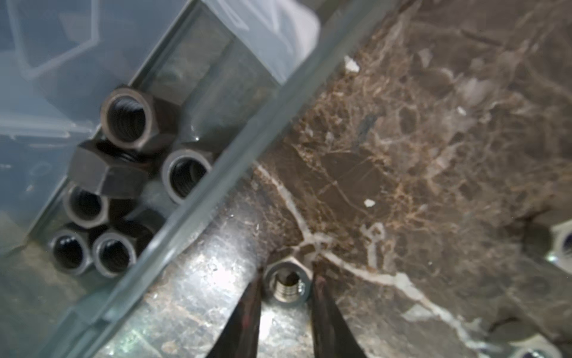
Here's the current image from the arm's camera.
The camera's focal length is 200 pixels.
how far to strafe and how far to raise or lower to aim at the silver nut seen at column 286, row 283 0.0cm to the right and 0.2cm up.
